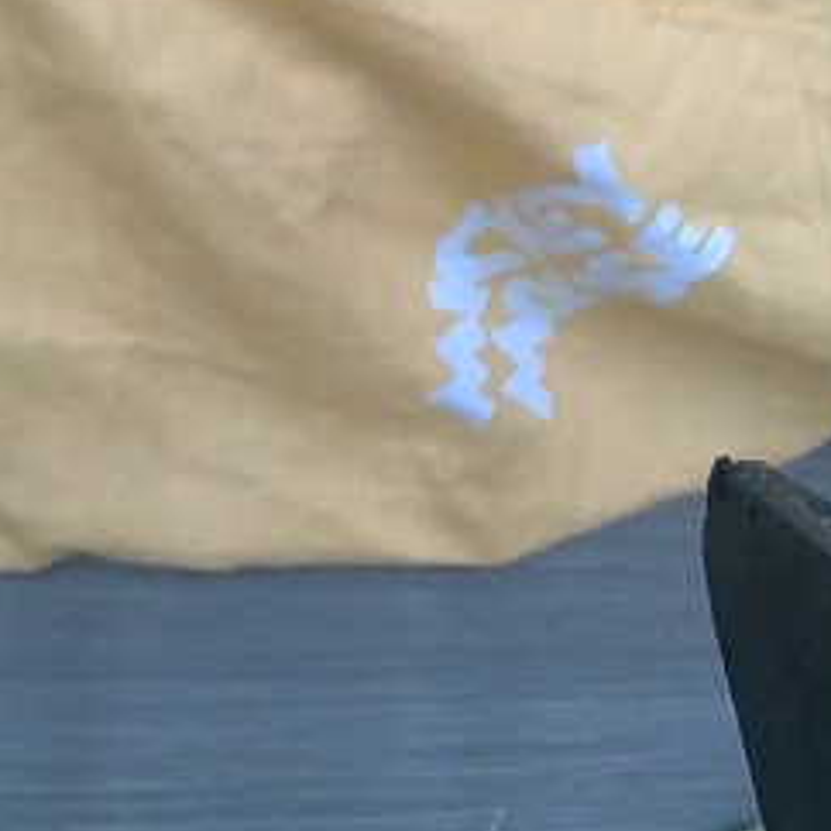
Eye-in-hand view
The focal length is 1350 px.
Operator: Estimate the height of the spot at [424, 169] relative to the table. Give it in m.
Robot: 0.132
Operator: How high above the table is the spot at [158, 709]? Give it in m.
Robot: 0.000
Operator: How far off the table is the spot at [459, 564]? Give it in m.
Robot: 0.015
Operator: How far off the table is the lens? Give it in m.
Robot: 0.401
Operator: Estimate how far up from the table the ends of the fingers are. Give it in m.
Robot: 0.263
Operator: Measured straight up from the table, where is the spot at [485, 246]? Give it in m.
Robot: 0.098
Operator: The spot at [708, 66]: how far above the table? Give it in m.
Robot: 0.173
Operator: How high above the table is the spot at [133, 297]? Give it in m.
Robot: 0.092
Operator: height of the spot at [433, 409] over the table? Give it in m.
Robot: 0.068
